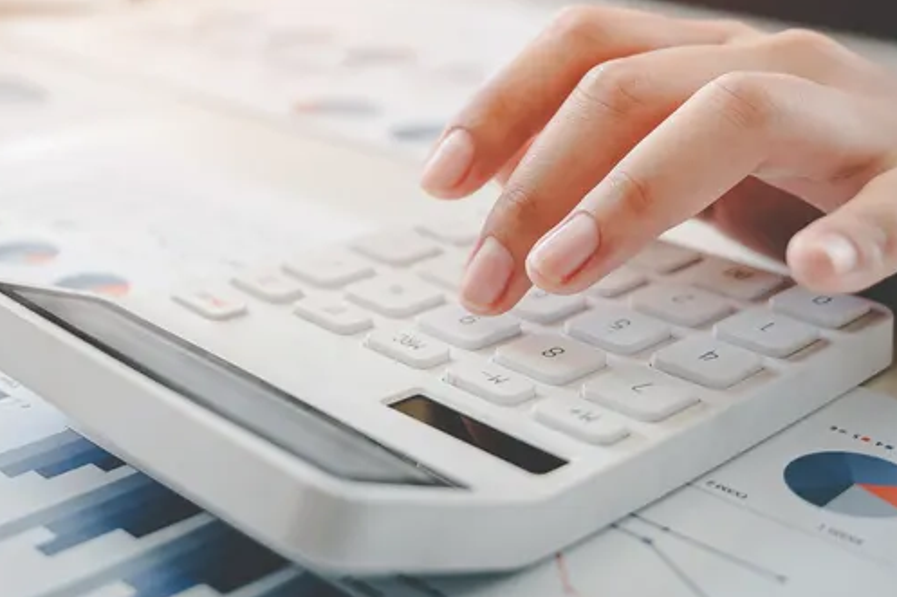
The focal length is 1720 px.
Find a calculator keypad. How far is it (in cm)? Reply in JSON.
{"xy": [551, 339], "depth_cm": 29.7}
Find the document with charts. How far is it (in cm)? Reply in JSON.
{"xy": [318, 49], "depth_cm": 56.9}
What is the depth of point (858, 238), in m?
0.291
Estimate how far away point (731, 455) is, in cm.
27.9
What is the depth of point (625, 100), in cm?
32.4
